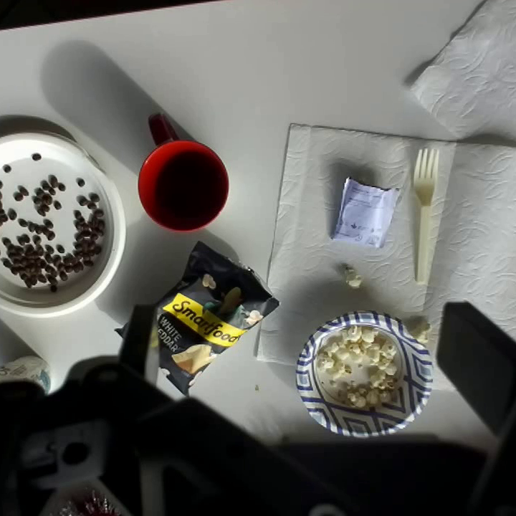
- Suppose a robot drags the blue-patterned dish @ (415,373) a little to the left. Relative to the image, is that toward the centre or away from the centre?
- Toward the centre.
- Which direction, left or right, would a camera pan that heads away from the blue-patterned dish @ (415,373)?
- Left.
